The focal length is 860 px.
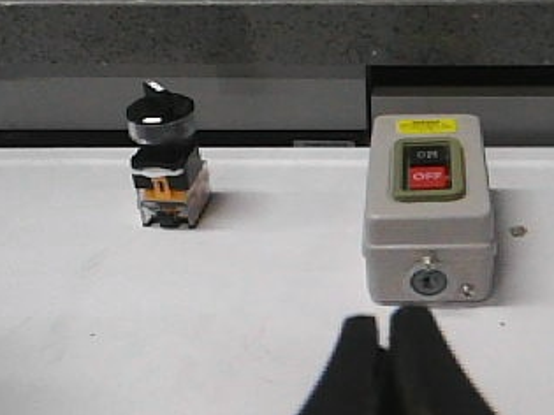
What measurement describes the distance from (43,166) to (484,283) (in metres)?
0.286

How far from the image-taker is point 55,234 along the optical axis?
476 millimetres

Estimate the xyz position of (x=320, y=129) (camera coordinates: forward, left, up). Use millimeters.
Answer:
(539, -27, 49)

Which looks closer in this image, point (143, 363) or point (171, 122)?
point (143, 363)

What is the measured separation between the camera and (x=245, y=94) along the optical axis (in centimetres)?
53.0

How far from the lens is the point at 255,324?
15.72 inches

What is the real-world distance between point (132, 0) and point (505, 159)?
234 mm

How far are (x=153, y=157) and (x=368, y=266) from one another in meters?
0.130

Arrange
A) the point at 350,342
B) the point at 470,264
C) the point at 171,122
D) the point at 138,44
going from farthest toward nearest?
the point at 138,44 → the point at 171,122 → the point at 470,264 → the point at 350,342

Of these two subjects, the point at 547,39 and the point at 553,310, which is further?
the point at 547,39

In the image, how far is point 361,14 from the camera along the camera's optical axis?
475mm

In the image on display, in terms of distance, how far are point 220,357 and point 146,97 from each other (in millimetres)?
147

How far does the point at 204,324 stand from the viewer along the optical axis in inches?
15.91

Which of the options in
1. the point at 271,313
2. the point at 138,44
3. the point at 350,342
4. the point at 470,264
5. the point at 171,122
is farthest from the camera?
the point at 138,44

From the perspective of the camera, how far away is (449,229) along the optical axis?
0.370 metres

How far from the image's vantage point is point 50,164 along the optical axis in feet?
1.779

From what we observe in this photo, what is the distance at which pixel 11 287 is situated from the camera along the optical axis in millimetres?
441

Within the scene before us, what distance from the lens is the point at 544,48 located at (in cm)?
46.6

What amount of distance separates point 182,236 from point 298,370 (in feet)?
0.397

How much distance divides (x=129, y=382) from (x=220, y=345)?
0.040m

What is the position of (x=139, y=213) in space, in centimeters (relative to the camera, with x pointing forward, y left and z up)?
(48.7, 7.4, -0.3)

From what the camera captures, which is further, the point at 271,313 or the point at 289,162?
the point at 289,162

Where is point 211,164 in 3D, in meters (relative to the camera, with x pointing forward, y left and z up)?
(0.527, 0.039, 0.026)
